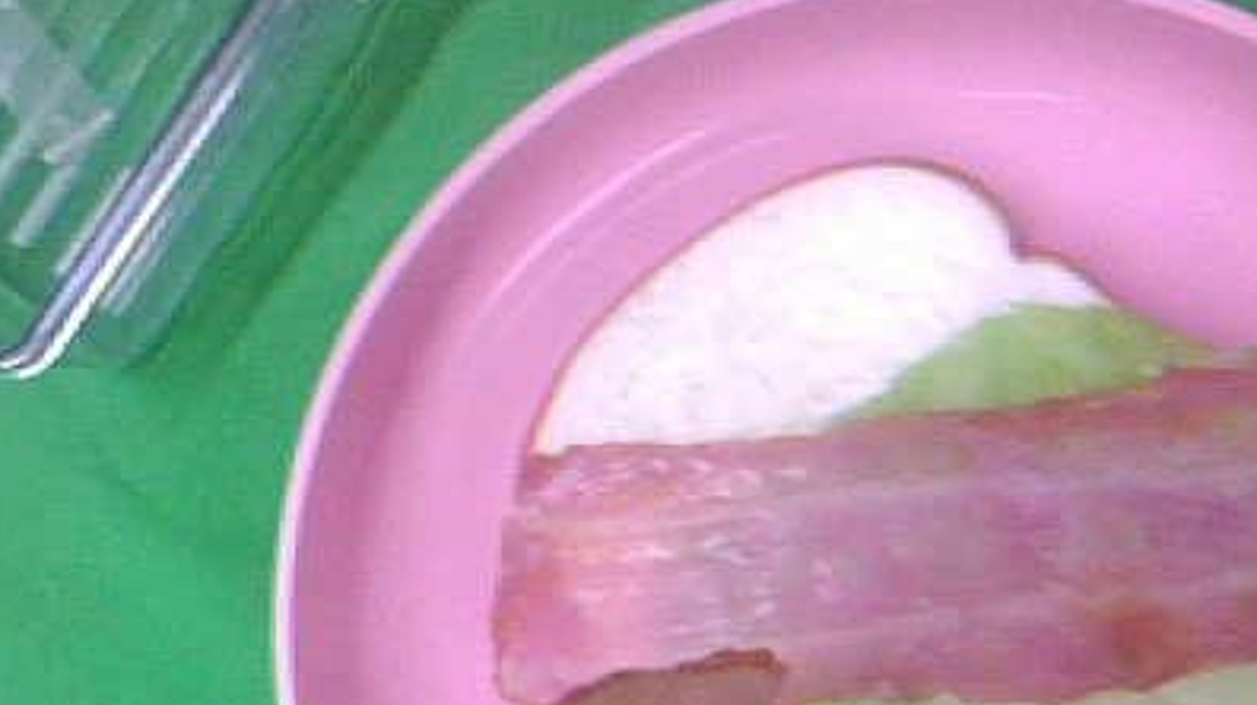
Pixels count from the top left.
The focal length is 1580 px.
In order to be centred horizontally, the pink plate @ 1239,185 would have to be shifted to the left.
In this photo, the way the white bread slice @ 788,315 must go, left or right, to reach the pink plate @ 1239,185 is right.
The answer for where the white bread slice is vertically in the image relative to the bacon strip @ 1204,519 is up.
